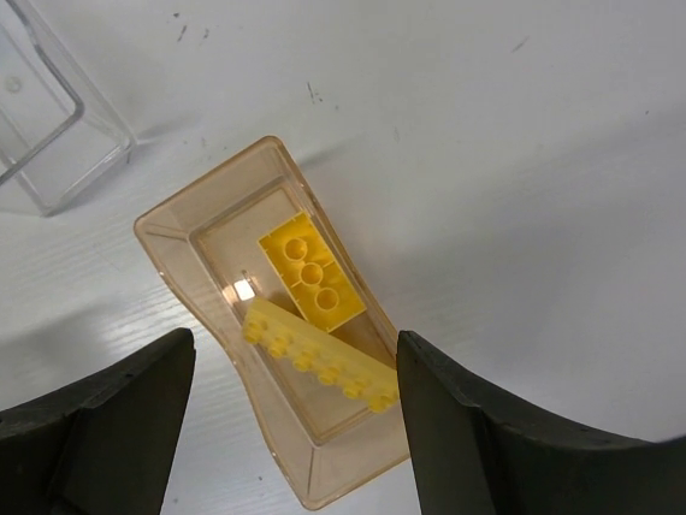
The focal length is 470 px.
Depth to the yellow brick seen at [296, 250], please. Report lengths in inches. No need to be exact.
roughly 10 inches
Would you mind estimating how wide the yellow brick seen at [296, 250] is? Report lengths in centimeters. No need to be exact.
roughly 3 centimeters
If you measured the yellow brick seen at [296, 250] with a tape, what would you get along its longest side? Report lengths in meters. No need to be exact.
roughly 0.06 meters
